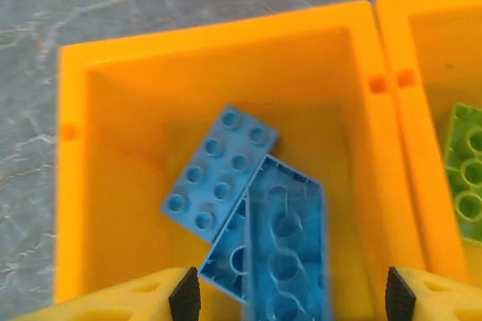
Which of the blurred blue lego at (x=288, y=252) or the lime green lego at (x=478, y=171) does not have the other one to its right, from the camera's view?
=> the lime green lego
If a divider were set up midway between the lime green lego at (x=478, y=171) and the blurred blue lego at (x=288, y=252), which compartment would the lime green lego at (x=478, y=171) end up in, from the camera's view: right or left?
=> right
